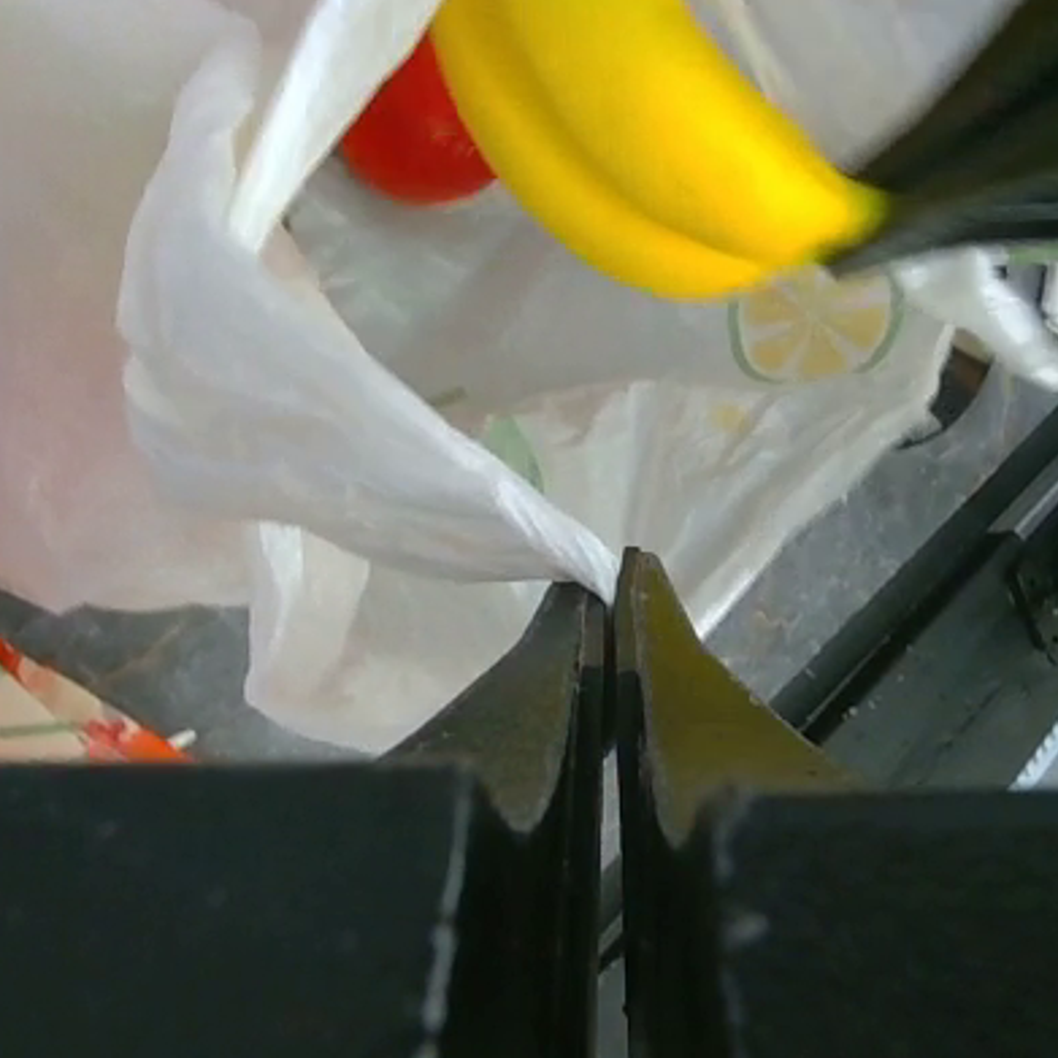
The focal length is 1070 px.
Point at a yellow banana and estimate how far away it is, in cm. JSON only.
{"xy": [629, 98], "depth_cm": 21.8}
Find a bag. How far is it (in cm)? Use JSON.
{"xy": [334, 399], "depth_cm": 13.9}
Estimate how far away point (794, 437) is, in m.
0.327
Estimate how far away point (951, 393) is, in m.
0.567
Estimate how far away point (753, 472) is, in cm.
32.9
